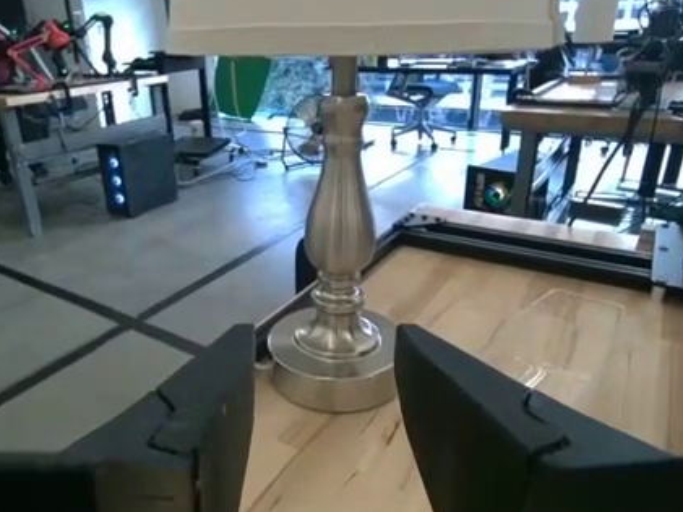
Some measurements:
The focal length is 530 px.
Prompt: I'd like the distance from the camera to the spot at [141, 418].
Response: It's about 0.06 m away.

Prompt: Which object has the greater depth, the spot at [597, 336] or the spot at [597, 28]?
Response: It would be the spot at [597, 28].

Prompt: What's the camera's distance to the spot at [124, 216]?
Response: That's 3.47 m.

